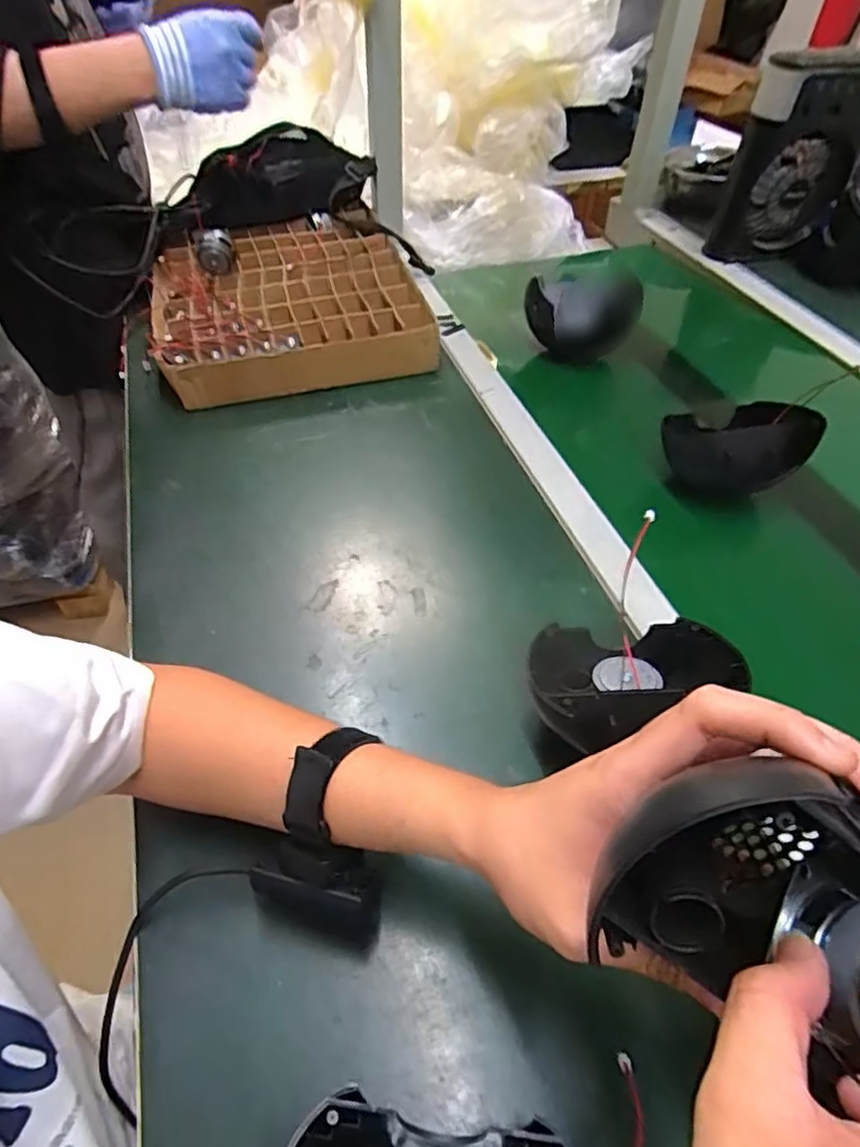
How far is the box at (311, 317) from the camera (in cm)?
81.7
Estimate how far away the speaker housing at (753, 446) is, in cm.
57.8
